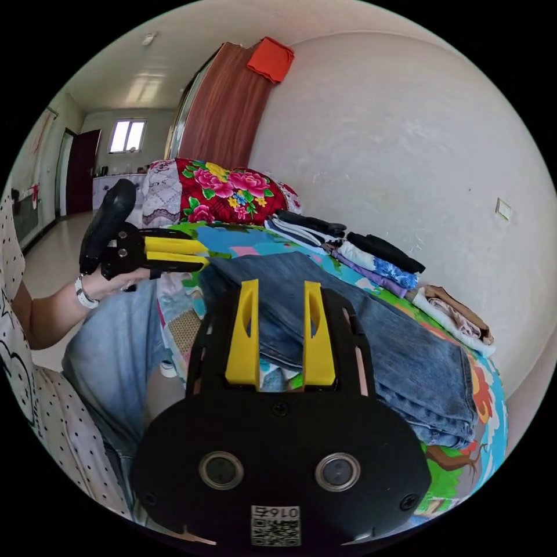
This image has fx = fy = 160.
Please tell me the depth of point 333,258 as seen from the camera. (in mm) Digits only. 848
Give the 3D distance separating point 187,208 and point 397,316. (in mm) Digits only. 913
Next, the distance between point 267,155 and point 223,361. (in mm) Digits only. 1951
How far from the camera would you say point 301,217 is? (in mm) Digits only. 872
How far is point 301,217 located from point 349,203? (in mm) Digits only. 504
